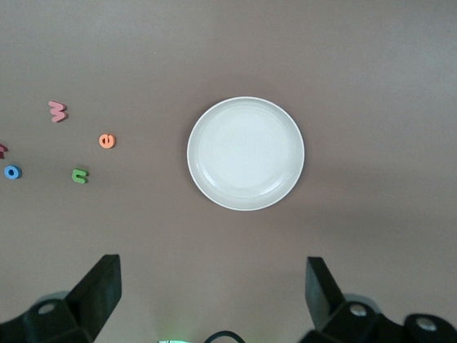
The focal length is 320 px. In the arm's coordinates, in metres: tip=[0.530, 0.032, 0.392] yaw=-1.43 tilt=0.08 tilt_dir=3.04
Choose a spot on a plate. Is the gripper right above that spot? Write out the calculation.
Plate: pixel (245, 143)
Going straight down, the gripper lands at: (232, 139)
Gap right in the image ≈ 0.021 m
Gap up in the image ≈ -0.008 m
Image right, in the arm's axes = (cos(yaw), sin(yaw)) = (cos(-1.43), sin(-1.43)) = (0.140, -0.990)
Image up, in the arm's axes = (-sin(yaw), cos(yaw)) = (0.990, 0.140)
Move = gap right * image right + gap up * image up = 0.021 * (0.140, -0.990) + (-0.008) * (0.990, 0.140) = (-0.005, -0.022) m
Target = tip + move = (0.530, 0.032) + (-0.005, -0.022) = (0.525, 0.010) m
Length of the move = sqrt((-0.005)^2 + (-0.022)^2) = 0.023 m
Lined up (within 0.02 m)? 0.023 >= 0.02, so no
